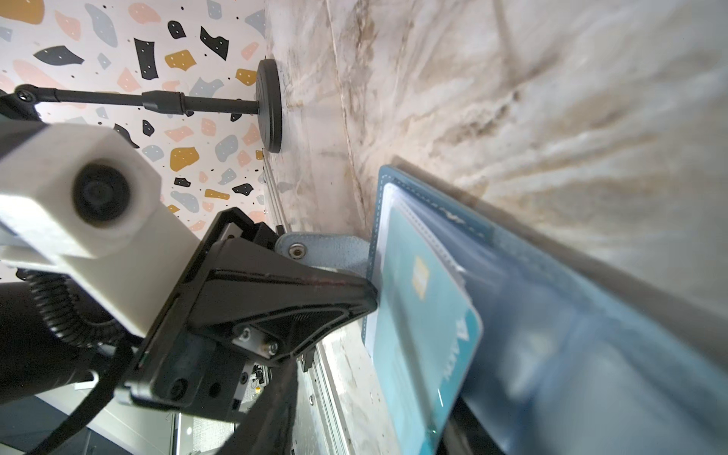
[request] After exchanging the two side halves of this picture, would the right half contain the part of the black stand at (160, 101)?
Options: no | yes
[reply] yes
[request] Someone sees this photo directly on a screen. Which half, right or left, should they look at to find the part of the black stand at (160, 101)?
Options: left | right
[reply] left
